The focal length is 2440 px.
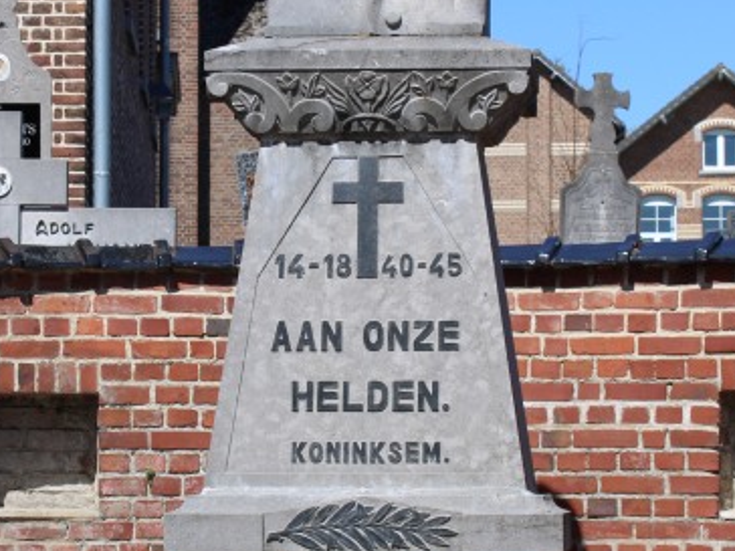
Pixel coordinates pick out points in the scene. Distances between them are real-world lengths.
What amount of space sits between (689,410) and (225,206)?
32339 millimetres

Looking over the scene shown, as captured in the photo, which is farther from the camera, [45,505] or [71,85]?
[71,85]

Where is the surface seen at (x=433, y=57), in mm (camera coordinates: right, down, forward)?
(251, -837, 9440)

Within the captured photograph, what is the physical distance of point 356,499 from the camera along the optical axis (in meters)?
9.35

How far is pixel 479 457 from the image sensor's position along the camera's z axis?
372 inches

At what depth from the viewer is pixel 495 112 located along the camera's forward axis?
9.48 metres

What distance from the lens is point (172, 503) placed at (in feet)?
38.0

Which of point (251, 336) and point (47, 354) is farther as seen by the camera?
point (47, 354)

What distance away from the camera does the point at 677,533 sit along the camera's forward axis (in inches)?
451

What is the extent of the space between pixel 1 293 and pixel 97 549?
1.31m

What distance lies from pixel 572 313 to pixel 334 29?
2569 millimetres

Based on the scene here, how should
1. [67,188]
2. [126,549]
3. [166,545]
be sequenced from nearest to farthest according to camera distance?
[166,545] < [126,549] < [67,188]

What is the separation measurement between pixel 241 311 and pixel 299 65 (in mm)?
992

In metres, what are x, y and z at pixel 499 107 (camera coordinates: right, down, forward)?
(0.51, -0.64, 9.47)

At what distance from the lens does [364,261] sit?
9539mm

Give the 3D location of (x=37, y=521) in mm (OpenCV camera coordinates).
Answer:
(-1574, 1175, 11575)

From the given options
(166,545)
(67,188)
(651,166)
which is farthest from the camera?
(651,166)

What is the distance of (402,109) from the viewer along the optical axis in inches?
372

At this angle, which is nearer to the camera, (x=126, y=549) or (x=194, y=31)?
(x=126, y=549)

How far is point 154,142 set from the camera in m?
28.2

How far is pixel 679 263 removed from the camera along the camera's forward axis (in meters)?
11.5

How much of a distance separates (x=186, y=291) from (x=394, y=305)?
2.38 m

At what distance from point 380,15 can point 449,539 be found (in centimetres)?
206
